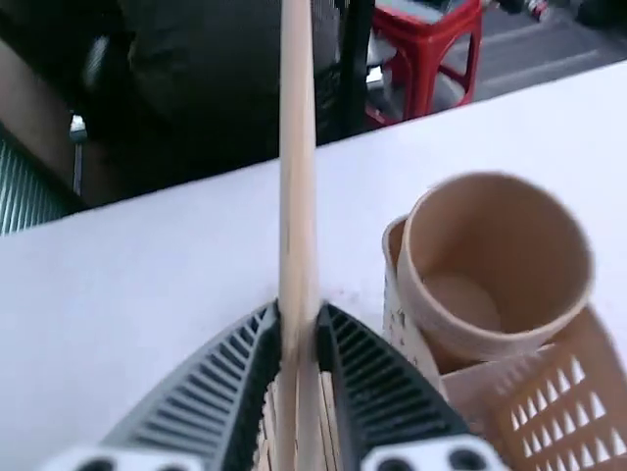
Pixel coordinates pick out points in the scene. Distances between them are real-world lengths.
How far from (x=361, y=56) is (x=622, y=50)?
5.697 ft

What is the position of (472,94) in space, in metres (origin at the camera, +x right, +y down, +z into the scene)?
(0.566, -0.505, 1.587)

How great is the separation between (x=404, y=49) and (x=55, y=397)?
123.6 centimetres

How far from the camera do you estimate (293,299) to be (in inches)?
4.91

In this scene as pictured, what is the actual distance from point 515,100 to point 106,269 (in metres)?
0.477

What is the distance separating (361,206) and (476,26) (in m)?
1.200

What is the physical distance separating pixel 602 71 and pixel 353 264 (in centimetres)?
39.3

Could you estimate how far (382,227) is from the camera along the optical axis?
423mm

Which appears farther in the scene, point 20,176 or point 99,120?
point 20,176

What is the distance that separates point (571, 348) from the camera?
216mm

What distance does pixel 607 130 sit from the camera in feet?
1.522

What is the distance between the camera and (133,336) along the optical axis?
1.264 ft

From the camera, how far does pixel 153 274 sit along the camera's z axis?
421 mm

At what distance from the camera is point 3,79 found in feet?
3.248

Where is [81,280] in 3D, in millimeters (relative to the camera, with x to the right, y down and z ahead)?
(-223, 42, 426)

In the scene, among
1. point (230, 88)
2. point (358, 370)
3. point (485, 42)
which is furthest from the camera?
point (485, 42)

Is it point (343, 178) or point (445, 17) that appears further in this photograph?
point (445, 17)

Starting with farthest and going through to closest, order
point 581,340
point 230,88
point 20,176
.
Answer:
point 20,176, point 230,88, point 581,340

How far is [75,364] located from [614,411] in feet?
1.250

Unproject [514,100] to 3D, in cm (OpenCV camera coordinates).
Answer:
(22.9, -15.5, 50.8)

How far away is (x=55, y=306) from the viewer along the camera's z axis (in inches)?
16.24

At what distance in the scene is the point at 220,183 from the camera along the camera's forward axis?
480 mm

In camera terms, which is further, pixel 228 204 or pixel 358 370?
pixel 228 204
